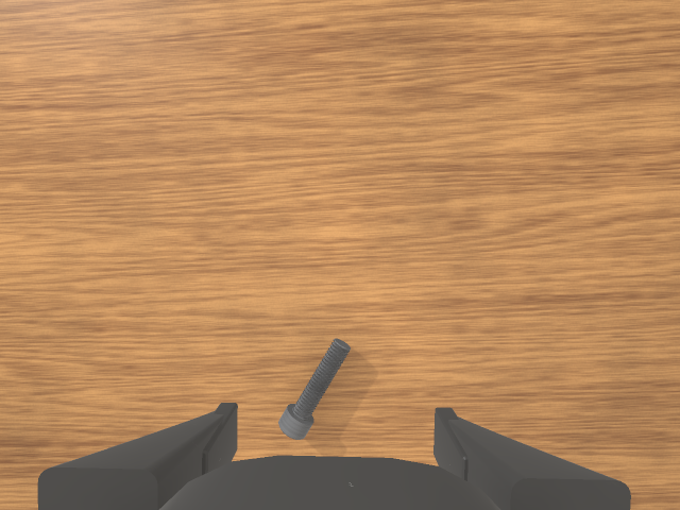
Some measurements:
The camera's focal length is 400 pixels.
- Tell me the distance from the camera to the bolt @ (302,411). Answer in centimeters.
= 15.7
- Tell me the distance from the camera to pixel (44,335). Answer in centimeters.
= 16.8
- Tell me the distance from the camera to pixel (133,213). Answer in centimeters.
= 16.3
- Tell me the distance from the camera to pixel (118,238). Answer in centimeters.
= 16.4
